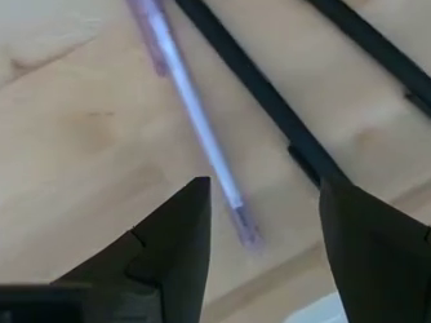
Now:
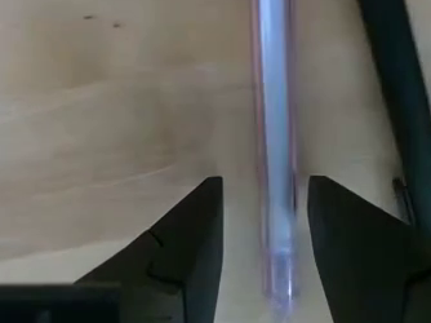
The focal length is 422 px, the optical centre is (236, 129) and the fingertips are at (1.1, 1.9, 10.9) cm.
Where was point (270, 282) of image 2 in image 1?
[239, 229]
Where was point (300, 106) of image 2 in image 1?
[217, 124]
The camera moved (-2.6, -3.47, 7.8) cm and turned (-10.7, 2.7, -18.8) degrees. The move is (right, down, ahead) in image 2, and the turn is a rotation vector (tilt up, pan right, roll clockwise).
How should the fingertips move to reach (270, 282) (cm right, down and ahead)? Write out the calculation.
In image 1: (239, 229)
Lens distortion: small
Corrected for the turn = (239, 229) rotated by (10.7, -2.7, 18.8) degrees = (201, 142)
Disparity in y = 142 - 282 = -140 px
Pixels from centre = 142 - 129 = 13 px
Depth = (focal length · move down - pixels from centre · move ahead) / disparity = (422 · (-3.47) - 13 · 7.8) / (-140) = (-1464.34 - 101.4) / (-140) = -1565.74 / (-140) = 11.2 cm
Right of the camera = (x - centre x) · depth / focal length = (270 - 236) · 11.2 / 422 = 0.9 cm
Down from the camera = (y - centre y) · depth / focal length = (282 - 129) · 11.2 / 422 = 4.1 cm
Offset = (right, down, depth) - fingertips = (0.9, 4.1, 11.2) - (1.1, 1.9, 10.9) = (-0.2, 2.2, 0.3) cm
Is that point where the fingertips would close? no
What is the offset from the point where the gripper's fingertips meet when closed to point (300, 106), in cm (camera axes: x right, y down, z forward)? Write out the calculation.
In image 1: (217, 124)
Lens distortion: small
Corrected for the turn = (217, 124) rotated by (10.7, -2.7, 18.8) degrees = (212, 36)
Disparity in x = 212 - 300 = -88 px
Pixels from centre = 212 - 236 = -24 px
Depth = (focal length · move right - pixels from centre · move ahead) / disparity = (422 · (-2.6) - (-24) · 7.8) / (-88) = (-1097.2 - (-187.2)) / (-88) = -910 / (-88) = 10.3 cm
Right of the camera = (x - centre x) · depth / focal length = (300 - 236) · 10.3 / 422 = 1.6 cm
Down from the camera = (y - centre y) · depth / focal length = (106 - 129) · 10.3 / 422 = -0.6 cm
Offset = (right, down, depth) - fingertips = (1.6, -0.6, 10.3) - (1.1, 1.9, 10.9) = (0.5, -2.5, -0.6) cm
Is that point where the fingertips would close? no
